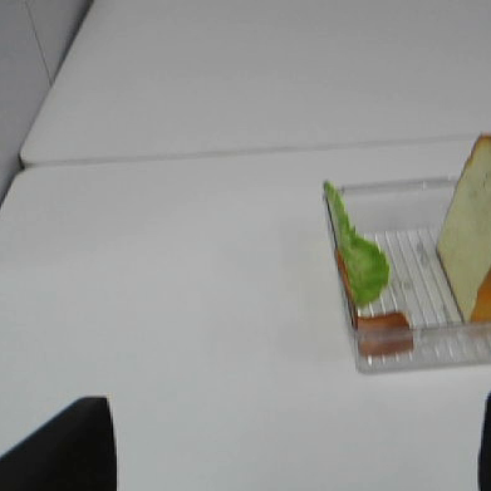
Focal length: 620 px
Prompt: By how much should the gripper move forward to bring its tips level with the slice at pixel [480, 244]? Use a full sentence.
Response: Along the tool axis, the slice at pixel [480, 244] sits beyond the tool tip by 0.366 m.

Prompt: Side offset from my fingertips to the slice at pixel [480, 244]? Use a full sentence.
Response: Compared with the fingertips, the slice at pixel [480, 244] sits off to the side by 0.152 m to the right.

